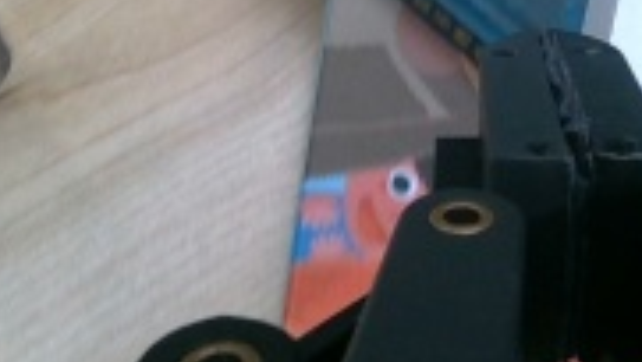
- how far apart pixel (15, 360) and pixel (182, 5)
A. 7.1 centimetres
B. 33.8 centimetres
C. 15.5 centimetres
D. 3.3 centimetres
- A
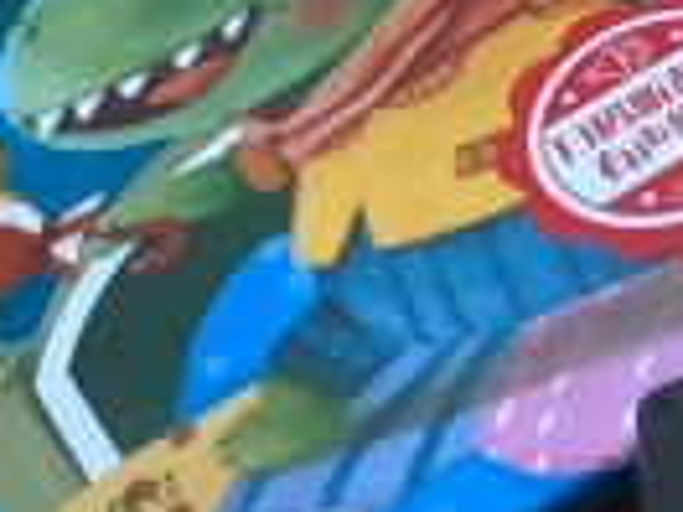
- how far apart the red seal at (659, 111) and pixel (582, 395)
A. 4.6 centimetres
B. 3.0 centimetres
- A
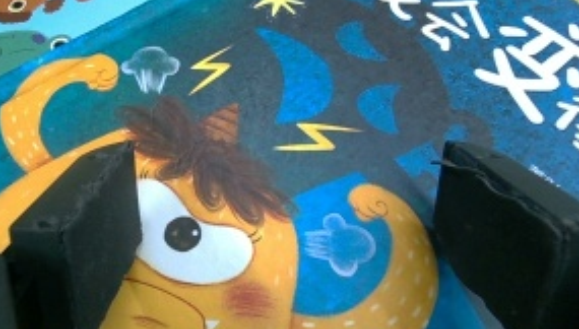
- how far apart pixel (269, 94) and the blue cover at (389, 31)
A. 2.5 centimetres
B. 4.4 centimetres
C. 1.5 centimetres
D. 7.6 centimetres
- B
